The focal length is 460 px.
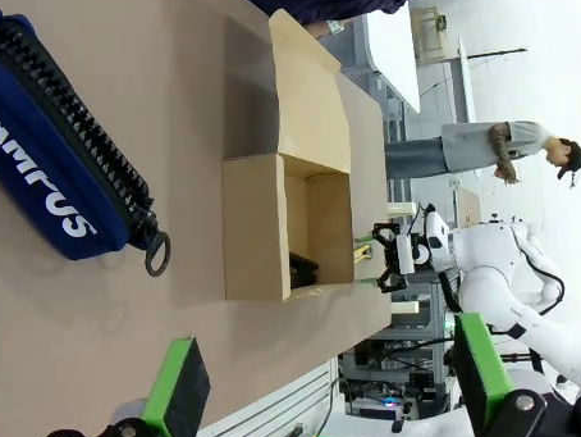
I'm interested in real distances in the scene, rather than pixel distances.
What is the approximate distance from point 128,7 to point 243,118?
242 millimetres

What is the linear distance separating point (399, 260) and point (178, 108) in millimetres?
527

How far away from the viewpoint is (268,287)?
1.834ft

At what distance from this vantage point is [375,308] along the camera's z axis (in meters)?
1.093

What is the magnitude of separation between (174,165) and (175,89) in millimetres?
91

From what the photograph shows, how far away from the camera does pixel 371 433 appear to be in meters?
0.992

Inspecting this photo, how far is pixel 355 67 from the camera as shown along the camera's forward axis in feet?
4.343

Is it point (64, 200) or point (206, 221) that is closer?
point (64, 200)

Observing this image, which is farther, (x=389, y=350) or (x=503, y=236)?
(x=389, y=350)

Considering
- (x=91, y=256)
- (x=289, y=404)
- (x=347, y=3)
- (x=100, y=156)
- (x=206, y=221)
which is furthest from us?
(x=289, y=404)

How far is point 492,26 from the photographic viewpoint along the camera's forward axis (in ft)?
12.660

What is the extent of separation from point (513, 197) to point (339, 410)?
11.041 feet

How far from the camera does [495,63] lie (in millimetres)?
3858

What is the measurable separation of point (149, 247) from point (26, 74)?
179 mm

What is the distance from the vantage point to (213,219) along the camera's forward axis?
0.575 m

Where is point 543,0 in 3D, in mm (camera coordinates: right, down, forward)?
(2369, -2059, 3585)

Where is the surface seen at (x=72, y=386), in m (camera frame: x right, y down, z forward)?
(-0.199, 0.152, 0.371)

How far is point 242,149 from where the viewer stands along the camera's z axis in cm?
63.7

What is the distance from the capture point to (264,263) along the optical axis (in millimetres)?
561

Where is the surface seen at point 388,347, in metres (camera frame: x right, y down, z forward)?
(0.633, 0.851, 2.915)

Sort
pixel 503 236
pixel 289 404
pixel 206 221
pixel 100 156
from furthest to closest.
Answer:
pixel 289 404 > pixel 503 236 > pixel 206 221 > pixel 100 156

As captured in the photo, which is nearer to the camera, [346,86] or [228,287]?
[228,287]

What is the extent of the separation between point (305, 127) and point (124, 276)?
1.044 feet
